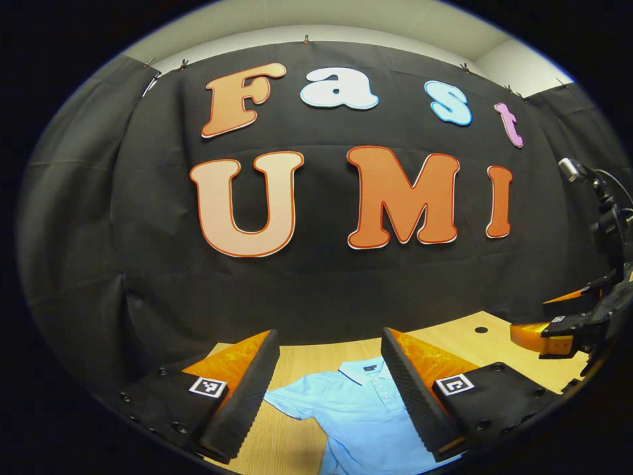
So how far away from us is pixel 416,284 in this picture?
About 0.634 meters
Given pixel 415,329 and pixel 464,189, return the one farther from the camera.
Pixel 415,329
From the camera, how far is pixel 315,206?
About 0.564 meters
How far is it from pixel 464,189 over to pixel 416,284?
About 0.397 meters
